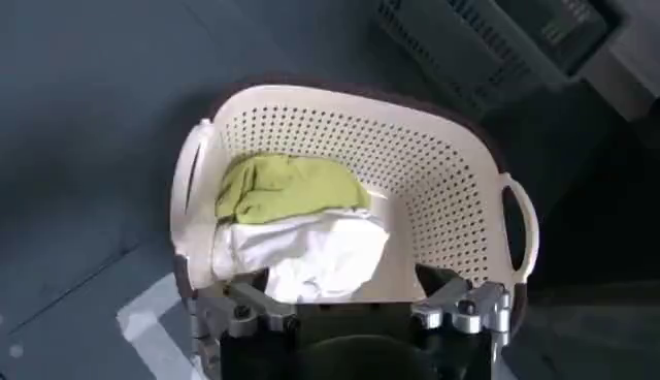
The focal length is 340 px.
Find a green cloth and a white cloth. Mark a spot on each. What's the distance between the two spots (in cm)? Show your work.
Green cloth: pixel (288, 185), depth ≈ 45.7 cm
White cloth: pixel (310, 253), depth ≈ 40.8 cm
Difference in the image plane ≈ 8.9 cm
Depth difference = 45.7 − 40.8 = 4.9 cm
Total distance = √(difference in the image plane² + depth difference²) = √(8.9² + 4.9²) = 10.2 cm
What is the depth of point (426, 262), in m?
0.525
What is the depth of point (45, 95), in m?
0.529
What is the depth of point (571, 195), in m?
0.708
